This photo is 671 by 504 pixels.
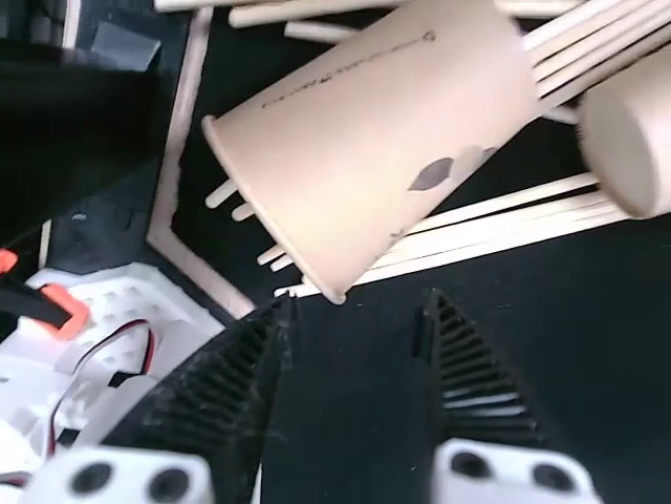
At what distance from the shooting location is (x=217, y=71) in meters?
0.18

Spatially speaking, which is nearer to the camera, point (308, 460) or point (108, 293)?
point (108, 293)

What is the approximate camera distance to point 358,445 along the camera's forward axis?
9.88 inches

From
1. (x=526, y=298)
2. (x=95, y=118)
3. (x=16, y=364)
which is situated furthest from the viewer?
(x=526, y=298)

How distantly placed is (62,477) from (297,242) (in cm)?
8.1

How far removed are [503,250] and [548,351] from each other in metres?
0.06

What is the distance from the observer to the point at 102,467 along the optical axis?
0.246ft

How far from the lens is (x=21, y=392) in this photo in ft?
0.55

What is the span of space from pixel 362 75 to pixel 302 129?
0.02 meters

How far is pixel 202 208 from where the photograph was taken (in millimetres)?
202

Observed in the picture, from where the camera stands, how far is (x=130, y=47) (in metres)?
0.18

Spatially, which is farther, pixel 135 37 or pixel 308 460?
pixel 308 460

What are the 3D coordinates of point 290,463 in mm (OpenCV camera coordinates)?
(-30, 112, 251)

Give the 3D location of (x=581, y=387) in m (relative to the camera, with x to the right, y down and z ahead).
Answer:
(0.123, 0.071, 0.249)

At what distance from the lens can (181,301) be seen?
8.01 inches

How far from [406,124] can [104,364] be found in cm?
15.9

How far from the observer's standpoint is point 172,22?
179 mm

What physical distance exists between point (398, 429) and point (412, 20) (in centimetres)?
19.6

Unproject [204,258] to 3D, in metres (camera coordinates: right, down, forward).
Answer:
(-0.063, 0.003, 0.209)

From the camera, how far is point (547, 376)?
245 millimetres

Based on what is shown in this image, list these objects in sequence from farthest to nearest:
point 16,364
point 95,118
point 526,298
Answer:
point 526,298, point 16,364, point 95,118

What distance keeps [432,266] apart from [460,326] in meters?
0.10

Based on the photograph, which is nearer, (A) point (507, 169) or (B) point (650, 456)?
(A) point (507, 169)
